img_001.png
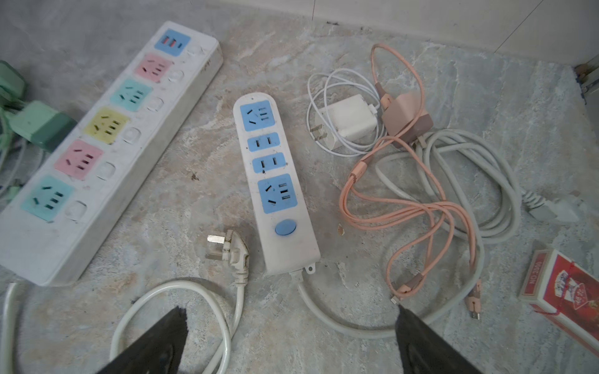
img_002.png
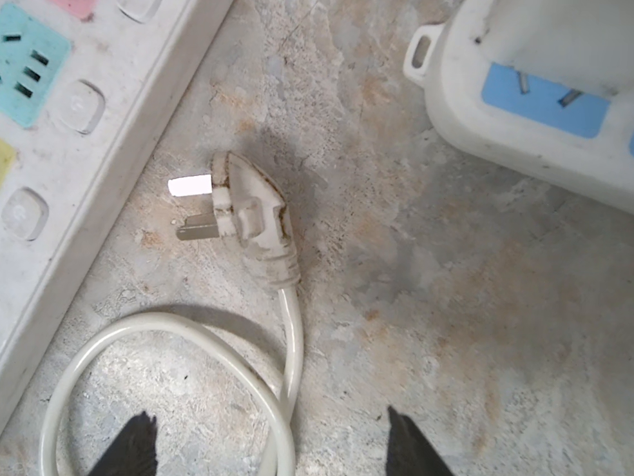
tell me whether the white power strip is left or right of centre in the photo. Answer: left
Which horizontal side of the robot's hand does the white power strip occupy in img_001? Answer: left
